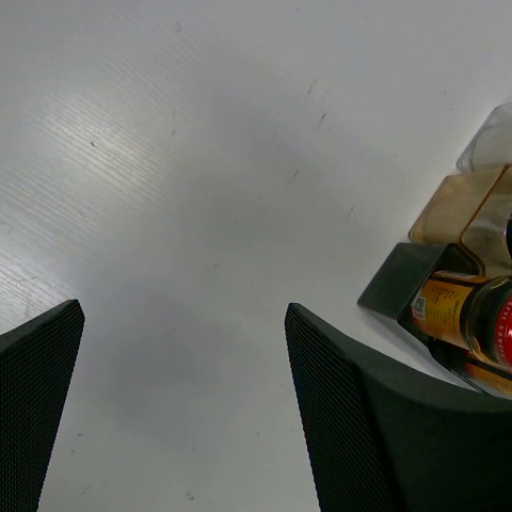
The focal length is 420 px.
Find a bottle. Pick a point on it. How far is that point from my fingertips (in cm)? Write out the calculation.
Where the fingertips would meet: pixel (181, 308), depth ~ 14.9 cm
Bottle: pixel (488, 317), depth ~ 27.7 cm
Forward = object depth - fingertip depth = 27.7 - 14.9 = 12.8 cm
Right of the fingertips ~ 20.1 cm
Down from the fingertips ~ 2.2 cm
Total distance = sqrt(forward**2 + right**2 + down**2) = sqrt(12.8**2 + 20.1**2 + 2.2**2) = 23.9 cm
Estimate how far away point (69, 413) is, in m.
0.343
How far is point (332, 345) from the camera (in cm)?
10.2
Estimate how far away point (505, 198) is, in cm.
32.5
